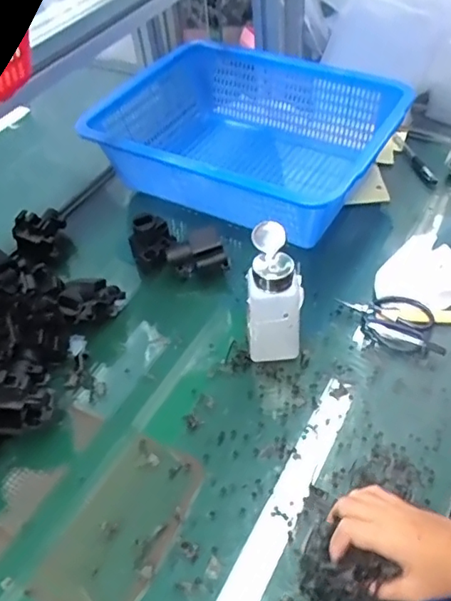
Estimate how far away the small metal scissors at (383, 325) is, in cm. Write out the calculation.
Edge pixels: (335, 299), (445, 353)
Physical span across the line of sight ≈ 14.3 cm
Span in pixels = sqrt((445 - 335)^2 + (353 - 299)^2) = 123 px
Focal length ≈ 560 px
Depth = focal length * physical span / span in pixels = 560 * 14.3 / 123 = 65.1 cm
